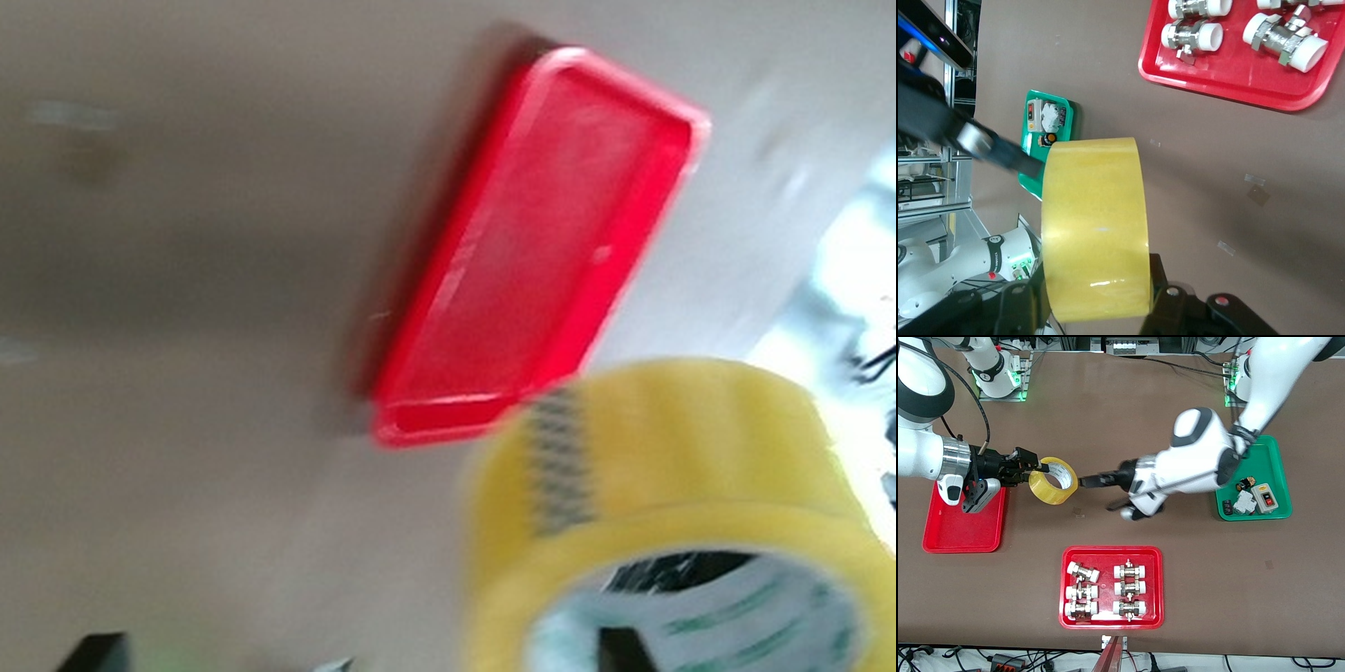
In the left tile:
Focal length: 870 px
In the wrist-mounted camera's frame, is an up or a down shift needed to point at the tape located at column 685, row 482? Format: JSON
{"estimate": "up"}
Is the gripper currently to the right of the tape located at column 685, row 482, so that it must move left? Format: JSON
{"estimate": false}
